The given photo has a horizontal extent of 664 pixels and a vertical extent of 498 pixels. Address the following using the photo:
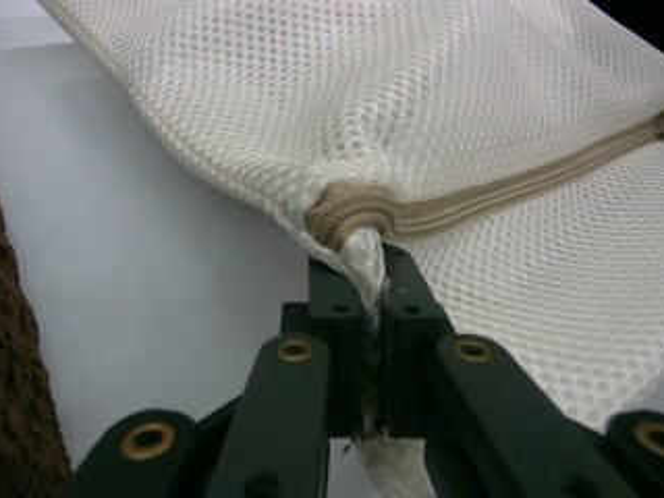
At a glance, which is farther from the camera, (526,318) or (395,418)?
(526,318)

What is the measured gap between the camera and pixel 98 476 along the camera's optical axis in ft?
0.165

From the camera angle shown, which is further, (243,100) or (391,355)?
(243,100)

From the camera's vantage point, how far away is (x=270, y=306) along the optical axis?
0.175 meters

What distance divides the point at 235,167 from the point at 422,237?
2.33 inches

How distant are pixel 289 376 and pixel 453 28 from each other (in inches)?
5.74

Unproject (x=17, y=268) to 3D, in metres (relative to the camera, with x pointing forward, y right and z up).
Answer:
(0.165, -0.119, -0.007)

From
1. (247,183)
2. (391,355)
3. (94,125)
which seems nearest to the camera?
(391,355)

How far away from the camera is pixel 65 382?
0.141m

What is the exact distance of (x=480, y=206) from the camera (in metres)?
0.158

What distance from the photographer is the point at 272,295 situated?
7.00 inches

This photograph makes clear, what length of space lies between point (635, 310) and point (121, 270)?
174mm

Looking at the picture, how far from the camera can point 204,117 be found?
0.468 ft

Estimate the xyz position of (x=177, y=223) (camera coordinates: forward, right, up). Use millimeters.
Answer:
(194, -67, 11)

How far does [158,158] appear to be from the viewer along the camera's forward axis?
220 millimetres

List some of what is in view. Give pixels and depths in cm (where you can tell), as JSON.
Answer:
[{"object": "mesh bag", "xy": [503, 125]}, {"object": "zipper", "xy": [351, 212], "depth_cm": 9.7}]

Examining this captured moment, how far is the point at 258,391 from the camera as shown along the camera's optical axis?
0.202 ft

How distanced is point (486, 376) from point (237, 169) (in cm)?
7.9
